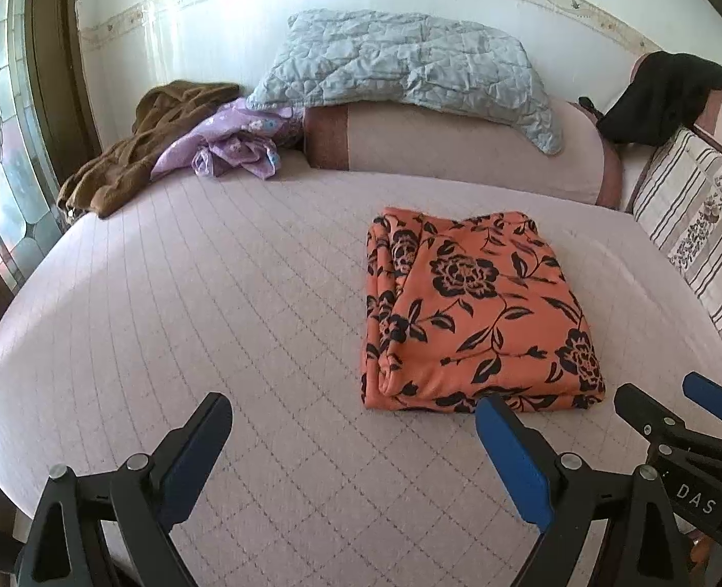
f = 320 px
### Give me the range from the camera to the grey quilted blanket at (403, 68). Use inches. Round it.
Its depth is about 20 inches.

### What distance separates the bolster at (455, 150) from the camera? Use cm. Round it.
I'd say 64 centimeters.

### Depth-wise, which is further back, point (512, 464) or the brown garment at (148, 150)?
The brown garment at (148, 150) is deeper.

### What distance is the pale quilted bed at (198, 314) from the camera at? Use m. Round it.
It's roughly 0.31 meters from the lens.

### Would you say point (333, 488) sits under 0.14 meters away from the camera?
No

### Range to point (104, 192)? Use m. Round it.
Roughly 0.50 meters from the viewpoint.

